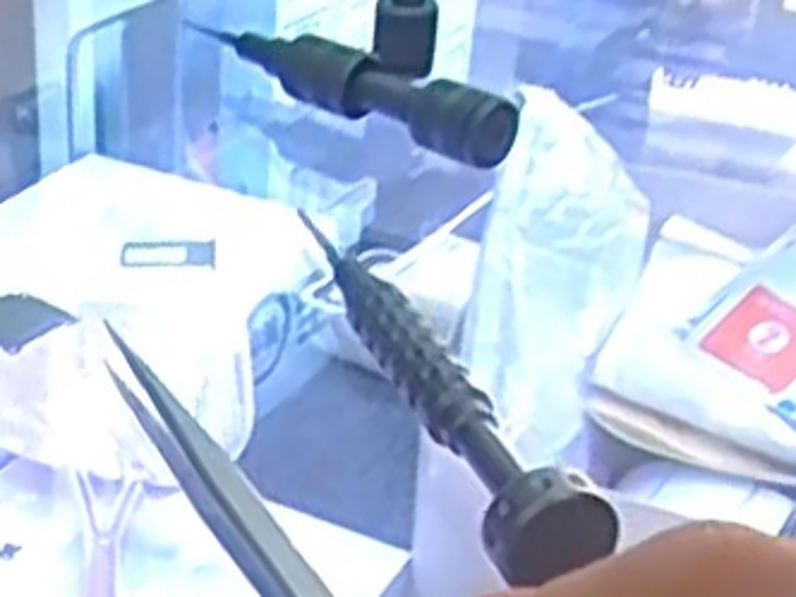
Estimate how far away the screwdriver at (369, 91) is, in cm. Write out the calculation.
Edges: (188, 23), (517, 133)
Physical size across the line of sight ~ 8.9 cm
Size in pixels = sqrt((517 - 188)**2 + (133 - 23)**2) = 347 px
Focal length ~ 1460 px
Distance = focal length * physical size / size in pixels = 1460 * 8.9 / 347 = 37.4 cm
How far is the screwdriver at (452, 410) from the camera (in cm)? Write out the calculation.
Edges: (299, 217), (619, 537)
Physical size across the line of sight ~ 7.9 cm
Size in pixels = sqrt((619 - 299)**2 + (537 - 217)**2) = 453 px
Distance = focal length * physical size / size in pixels = 1460 * 7.9 / 453 = 25.5 cm
